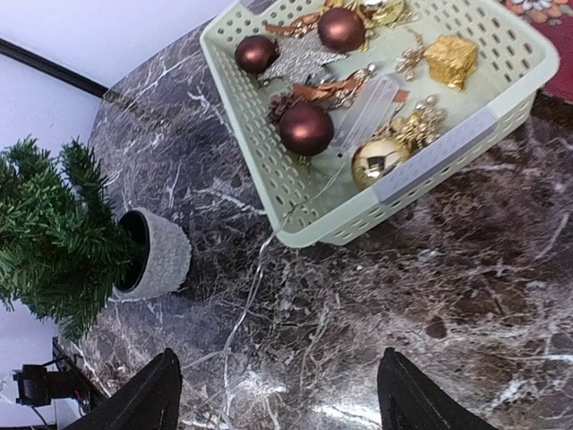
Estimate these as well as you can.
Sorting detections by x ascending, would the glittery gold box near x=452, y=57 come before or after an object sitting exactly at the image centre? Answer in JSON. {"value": "after"}
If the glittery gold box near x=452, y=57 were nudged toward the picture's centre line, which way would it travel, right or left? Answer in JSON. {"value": "left"}
